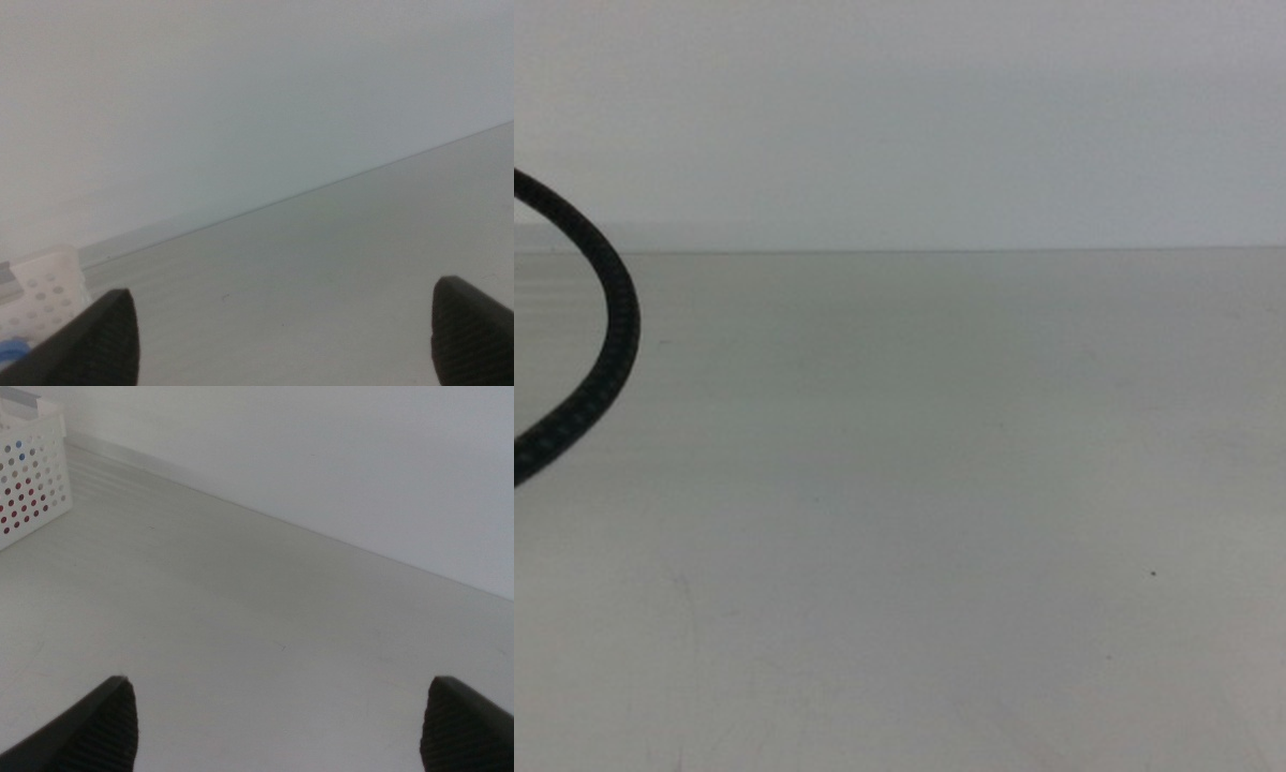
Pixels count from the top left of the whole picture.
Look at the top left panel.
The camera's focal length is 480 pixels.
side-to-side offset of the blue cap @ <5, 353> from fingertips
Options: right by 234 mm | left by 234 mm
left by 234 mm
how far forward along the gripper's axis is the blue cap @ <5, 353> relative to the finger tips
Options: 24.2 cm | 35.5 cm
24.2 cm
